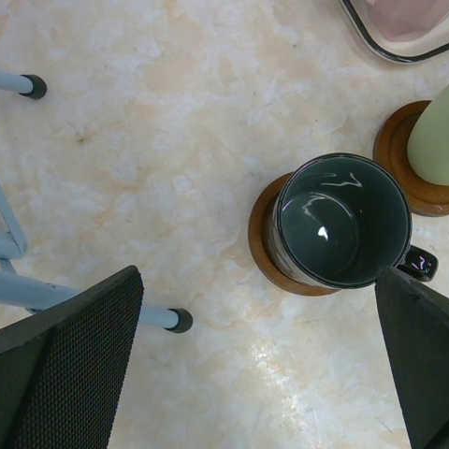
Query: To approach the dark grey-green cup from its side facing away from the gripper, should you come in from the right or left, in the camera's view?
Result: Right.
Query: If this photo were rotated 90 degrees counterclockwise, would the dark grey-green cup end up above or below the handle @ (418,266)?
Result: Below.
Query: If the gripper moved sideways into the handle, which side of the gripper, left or right, would trail behind the contact, as the camera sees it?
Result: Left.
